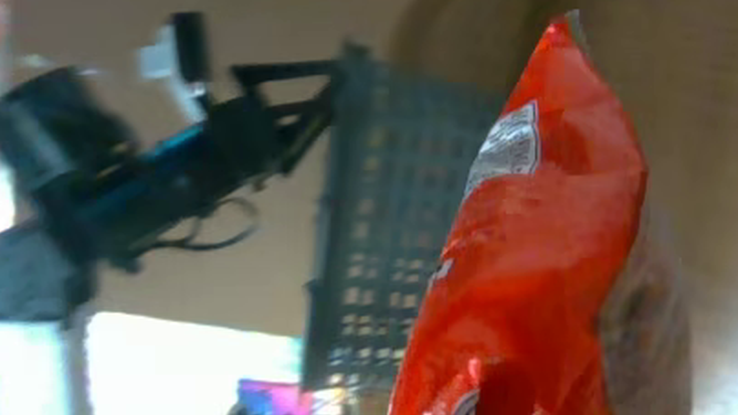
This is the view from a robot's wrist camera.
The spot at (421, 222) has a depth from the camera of 25.8in.
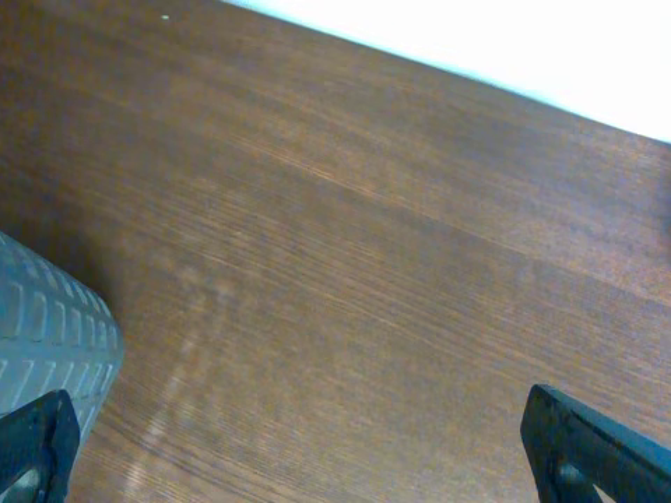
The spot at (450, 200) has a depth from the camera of 16.3in.
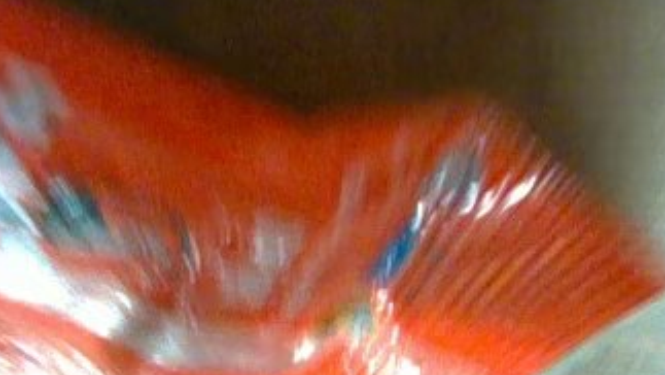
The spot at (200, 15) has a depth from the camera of 4.2in.
